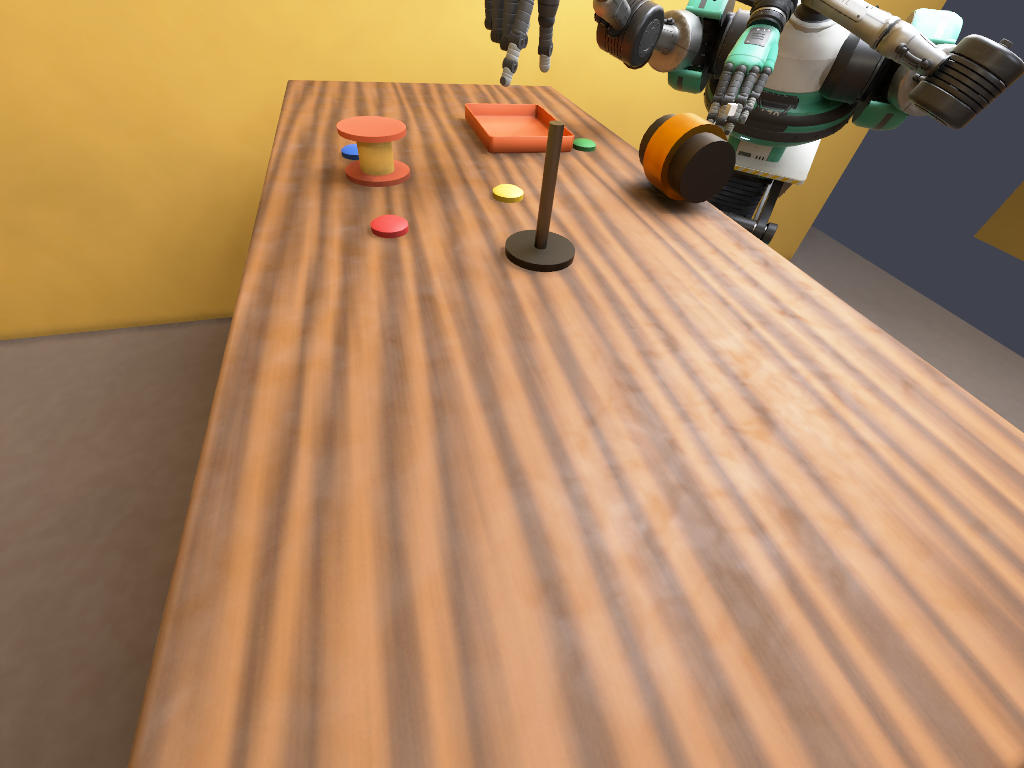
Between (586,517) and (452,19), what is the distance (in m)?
1.453

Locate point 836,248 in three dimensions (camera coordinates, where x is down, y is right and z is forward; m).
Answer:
(-0.778, 1.864, 2.465)

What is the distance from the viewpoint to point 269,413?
1.131ft

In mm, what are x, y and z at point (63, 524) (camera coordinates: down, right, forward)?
(345, -1100, 1053)

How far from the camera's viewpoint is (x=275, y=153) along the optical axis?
2.369 ft

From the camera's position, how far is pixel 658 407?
38.3 centimetres

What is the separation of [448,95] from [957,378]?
2.168 meters

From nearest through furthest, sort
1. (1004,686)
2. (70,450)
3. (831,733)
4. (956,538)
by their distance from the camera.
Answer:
1. (831,733)
2. (1004,686)
3. (956,538)
4. (70,450)

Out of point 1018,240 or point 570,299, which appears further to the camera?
point 1018,240

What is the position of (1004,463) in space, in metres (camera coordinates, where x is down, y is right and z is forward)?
(0.068, 0.423, 0.368)

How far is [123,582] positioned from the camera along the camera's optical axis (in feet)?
3.196

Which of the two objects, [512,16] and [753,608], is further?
[512,16]

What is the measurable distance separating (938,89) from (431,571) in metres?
0.947

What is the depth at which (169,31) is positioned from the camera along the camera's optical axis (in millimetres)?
1066

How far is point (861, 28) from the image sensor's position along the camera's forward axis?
2.192 ft

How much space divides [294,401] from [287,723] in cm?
22.1

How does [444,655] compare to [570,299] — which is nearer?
[444,655]

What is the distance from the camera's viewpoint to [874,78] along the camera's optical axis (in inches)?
34.03

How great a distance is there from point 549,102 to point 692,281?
82.6cm

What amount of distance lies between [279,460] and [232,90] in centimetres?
135.7

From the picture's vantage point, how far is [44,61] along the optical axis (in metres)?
1.042

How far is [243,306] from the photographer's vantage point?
436 mm

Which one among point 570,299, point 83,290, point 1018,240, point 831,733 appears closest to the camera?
point 831,733
